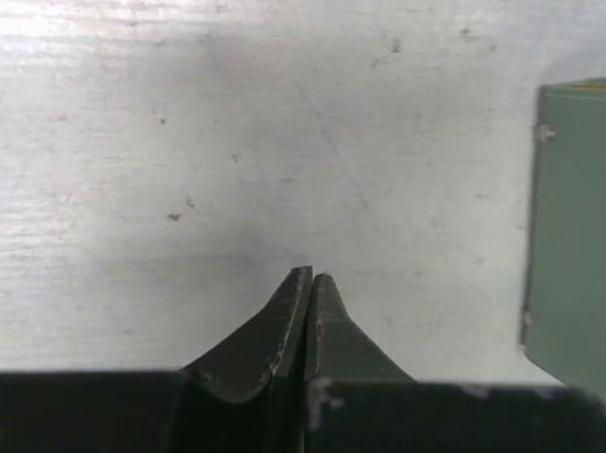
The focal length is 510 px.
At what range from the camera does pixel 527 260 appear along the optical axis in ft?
0.618

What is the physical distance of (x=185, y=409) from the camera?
36 mm

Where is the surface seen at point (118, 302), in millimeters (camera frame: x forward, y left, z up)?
(160, 57, -24)

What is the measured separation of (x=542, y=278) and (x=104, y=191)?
0.498ft

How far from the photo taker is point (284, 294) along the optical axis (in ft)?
0.397

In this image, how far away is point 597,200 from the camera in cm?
15.4

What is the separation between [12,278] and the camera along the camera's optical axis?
0.495 ft

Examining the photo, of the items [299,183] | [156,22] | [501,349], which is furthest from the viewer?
[501,349]

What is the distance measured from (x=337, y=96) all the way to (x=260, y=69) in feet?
0.081

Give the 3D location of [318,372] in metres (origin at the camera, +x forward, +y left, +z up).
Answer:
(0.076, -0.002, -0.022)

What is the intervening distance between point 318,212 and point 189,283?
4.7 cm

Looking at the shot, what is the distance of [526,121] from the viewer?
17.1 cm

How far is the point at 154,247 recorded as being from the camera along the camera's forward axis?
15.7cm

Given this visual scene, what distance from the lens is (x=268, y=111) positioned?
0.152 meters

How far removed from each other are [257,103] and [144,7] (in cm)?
3.9

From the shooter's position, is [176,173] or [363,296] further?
[363,296]

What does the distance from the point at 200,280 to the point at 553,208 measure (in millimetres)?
122

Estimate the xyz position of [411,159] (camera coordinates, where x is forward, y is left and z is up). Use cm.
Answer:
(16.6, -3.6, 2.2)

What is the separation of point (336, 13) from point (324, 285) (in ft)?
0.261

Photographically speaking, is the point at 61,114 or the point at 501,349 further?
the point at 501,349

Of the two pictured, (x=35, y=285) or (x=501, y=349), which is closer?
(x=35, y=285)

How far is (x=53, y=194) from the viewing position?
0.481ft

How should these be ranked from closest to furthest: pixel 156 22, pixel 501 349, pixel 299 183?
pixel 156 22 < pixel 299 183 < pixel 501 349
